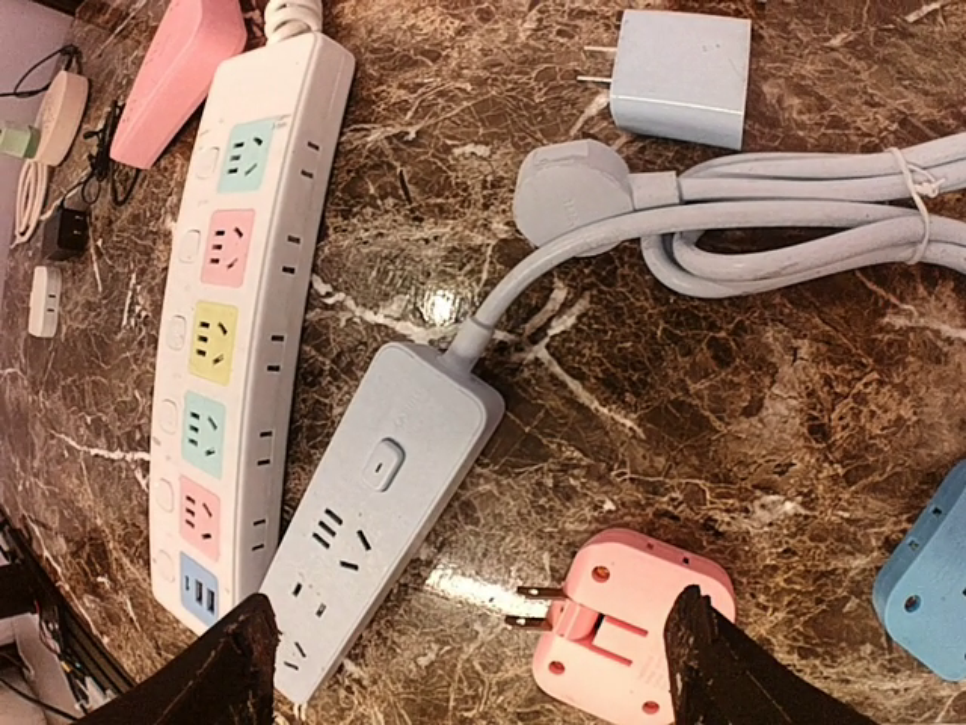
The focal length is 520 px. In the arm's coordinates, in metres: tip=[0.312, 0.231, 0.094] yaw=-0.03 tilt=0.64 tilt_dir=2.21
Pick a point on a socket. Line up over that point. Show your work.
Socket: pixel (417, 423)
Spot straight below the gripper: (574, 523)
Offset right in the picture ≈ -0.044 m
Offset up in the picture ≈ 0.036 m
Picture right, in the arm's axes = (cos(yaw), sin(yaw)) = (cos(-0.03), sin(-0.03)) = (1.000, -0.030)
Picture up, in the arm's axes = (-sin(yaw), cos(yaw)) = (0.030, 1.000)
Move = offset right · picture right + offset up · picture up = -0.044 · (1.000, -0.030) + 0.036 · (0.030, 1.000) = (-0.043, 0.037) m
Goal = tip + move = (0.312, 0.231) + (-0.043, 0.037) = (0.269, 0.268) m
Distance to move = √((-0.043)² + 0.037²) = 0.057 m
Lined up before moving (within 0.02 m)? 0.057 ≥ 0.02, so no
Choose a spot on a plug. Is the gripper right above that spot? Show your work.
Plug: pixel (679, 82)
Spot straight below the gripper: (574, 523)
Offset right in the picture ≈ 0.045 m
Offset up in the picture ≈ 0.135 m
Picture right, in the arm's axes = (cos(yaw), sin(yaw)) = (cos(-0.03), sin(-0.03)) = (1.000, -0.030)
Picture up, in the arm's axes = (-sin(yaw), cos(yaw)) = (0.030, 1.000)
Move = offset right · picture right + offset up · picture up = 0.045 · (1.000, -0.030) + 0.135 · (0.030, 1.000) = (0.049, 0.134) m
Goal = tip + move = (0.312, 0.231) + (0.049, 0.134) = (0.361, 0.365) m
Distance to move = √(0.049² + 0.134²) = 0.143 m
Lined up (within 0.02 m)? 0.143 ≥ 0.02, so no
